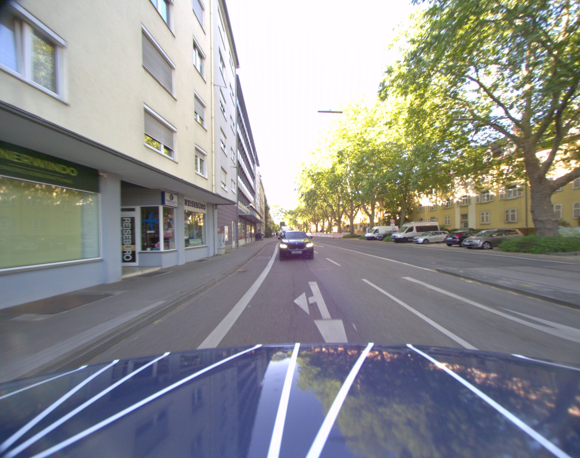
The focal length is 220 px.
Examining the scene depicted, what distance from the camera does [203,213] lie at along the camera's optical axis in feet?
39.9

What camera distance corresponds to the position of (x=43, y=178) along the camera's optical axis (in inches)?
196

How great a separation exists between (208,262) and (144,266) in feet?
9.77

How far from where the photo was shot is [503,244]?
14.9 meters

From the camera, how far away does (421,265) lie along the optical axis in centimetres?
932

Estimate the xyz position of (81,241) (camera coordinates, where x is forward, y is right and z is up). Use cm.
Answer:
(627, -580, -36)

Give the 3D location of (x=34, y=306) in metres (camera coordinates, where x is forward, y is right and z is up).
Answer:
(4.75, -5.38, -1.64)

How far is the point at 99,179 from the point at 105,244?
1772 millimetres

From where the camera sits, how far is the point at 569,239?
1243 cm

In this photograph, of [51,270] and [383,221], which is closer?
[51,270]

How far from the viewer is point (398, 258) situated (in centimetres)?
1213

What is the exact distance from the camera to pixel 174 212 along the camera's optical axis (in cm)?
958

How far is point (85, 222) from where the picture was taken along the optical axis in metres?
6.29

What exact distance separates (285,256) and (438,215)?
3822cm

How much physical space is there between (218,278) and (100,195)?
4101 mm

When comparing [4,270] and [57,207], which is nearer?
[4,270]

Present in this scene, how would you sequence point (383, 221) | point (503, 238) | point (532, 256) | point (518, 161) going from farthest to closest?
point (383, 221) → point (518, 161) → point (503, 238) → point (532, 256)

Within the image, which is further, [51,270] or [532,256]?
[532,256]

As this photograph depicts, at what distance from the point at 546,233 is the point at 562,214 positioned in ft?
46.1

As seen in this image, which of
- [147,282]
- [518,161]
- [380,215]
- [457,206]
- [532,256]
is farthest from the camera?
[380,215]

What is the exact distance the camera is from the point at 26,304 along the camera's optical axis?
4.64 m

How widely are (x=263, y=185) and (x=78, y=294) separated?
56.2m

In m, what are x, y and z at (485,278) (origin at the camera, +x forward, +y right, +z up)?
(6.75, 6.33, -1.60)
